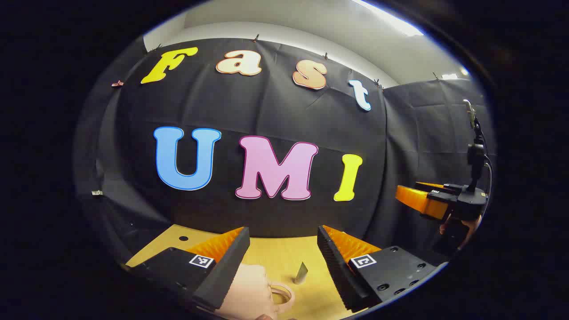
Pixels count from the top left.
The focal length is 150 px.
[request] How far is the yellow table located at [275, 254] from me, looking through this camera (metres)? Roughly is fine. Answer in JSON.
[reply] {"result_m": 0.55}
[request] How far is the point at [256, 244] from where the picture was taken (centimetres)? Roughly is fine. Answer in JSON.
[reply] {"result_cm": 61}
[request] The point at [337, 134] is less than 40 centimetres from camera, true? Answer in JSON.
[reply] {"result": false}
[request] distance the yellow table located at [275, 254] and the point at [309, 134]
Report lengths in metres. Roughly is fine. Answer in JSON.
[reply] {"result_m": 0.68}
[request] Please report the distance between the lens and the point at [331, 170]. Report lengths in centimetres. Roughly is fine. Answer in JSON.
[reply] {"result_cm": 70}
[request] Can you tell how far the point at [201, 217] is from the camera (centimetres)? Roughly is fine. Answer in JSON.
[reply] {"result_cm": 57}
